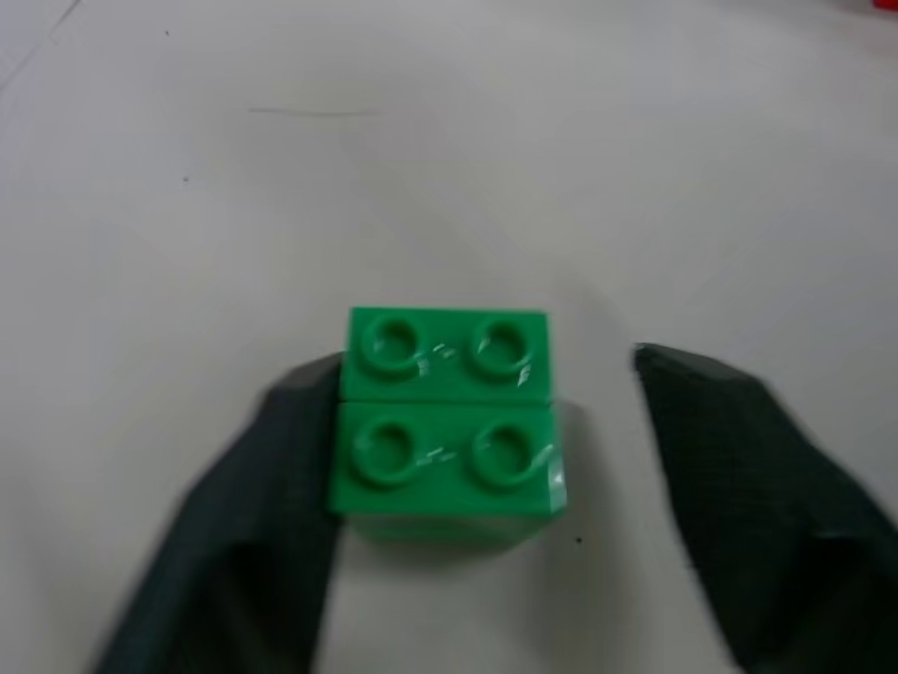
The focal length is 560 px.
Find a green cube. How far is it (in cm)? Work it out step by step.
Pixel: (423, 471)
Endpoints: (333, 469), (563, 476)
Size in pixels = √((563 − 333)² + (476 − 469)²) = 230 px
Real size ≈ 3.4 cm
Depth = focal length × real size / size in pixels = 560 × 3.4 / 230 = 8.3 cm
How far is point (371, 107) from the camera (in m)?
0.16
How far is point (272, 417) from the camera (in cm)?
8.1
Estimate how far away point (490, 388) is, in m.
0.09
